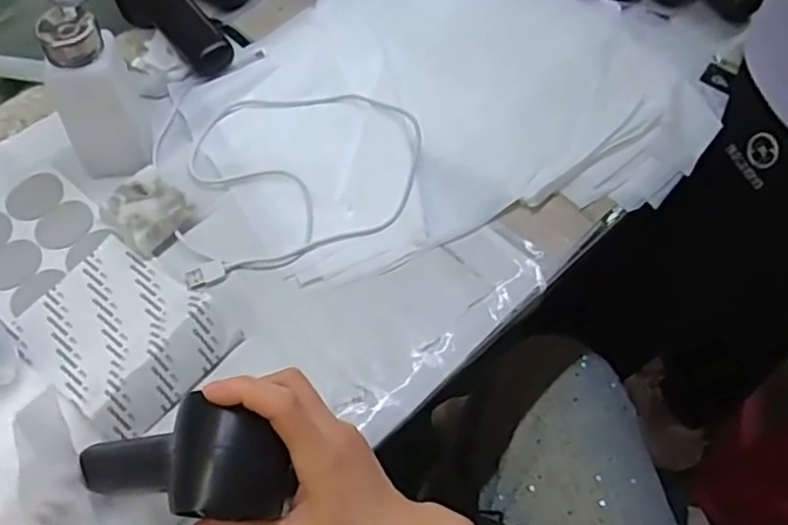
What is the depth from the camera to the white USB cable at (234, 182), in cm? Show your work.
Opposite edges: (187, 172), (418, 172)
Real size across the line of sight ≈ 18.5 cm
Size in the image = 418 - 187 = 231 px
Focal length ≈ 680 px
Distance = focal length × real size / size in the image = 680 × 18.5 / 231 = 54.5 cm
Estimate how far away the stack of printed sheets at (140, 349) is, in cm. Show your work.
Opposite edges: (60, 395), (181, 282)
Real size across the line of sight ≈ 11.3 cm
Size in the image = √((181 - 60)² + (395 - 282)²) = 166 px
Distance = focal length × real size / size in the image = 680 × 11.3 / 166 = 46.3 cm
